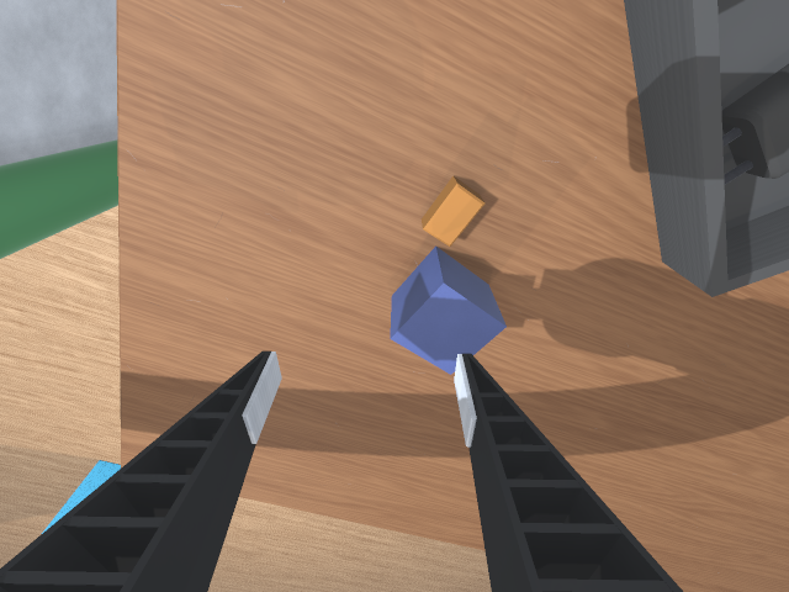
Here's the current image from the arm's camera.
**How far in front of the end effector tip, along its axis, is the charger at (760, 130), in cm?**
7.3 centimeters

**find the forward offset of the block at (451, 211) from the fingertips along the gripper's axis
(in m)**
0.081 meters

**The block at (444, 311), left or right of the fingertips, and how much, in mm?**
right: 35 millimeters

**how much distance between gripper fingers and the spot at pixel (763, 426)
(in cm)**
36.5 centimeters

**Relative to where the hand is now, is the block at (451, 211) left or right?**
right

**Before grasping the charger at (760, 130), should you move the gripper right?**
yes

